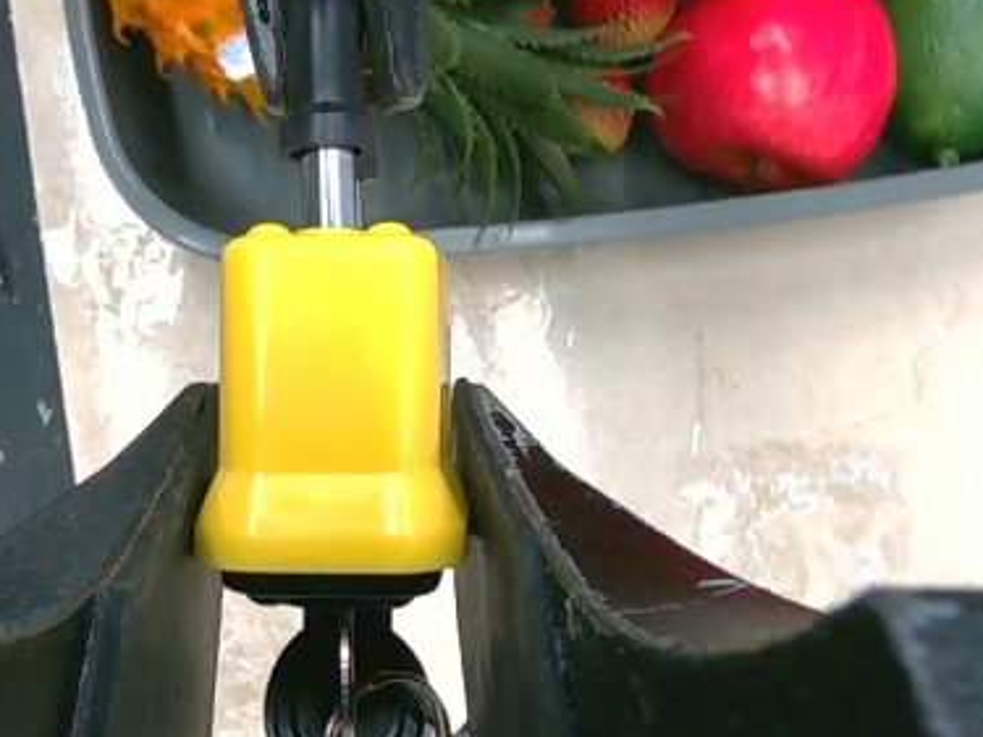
Q: Advance the TCP 5 in along its approach direction: would it remain short of the grey tray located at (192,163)? Yes or no?
A: yes
Q: If the gripper were to line up with the grey tray, would it shift left or right?
A: left
Q: How far away is the yellow padlock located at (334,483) from the hand's fingertips, in inches?
A: about 1.8 in
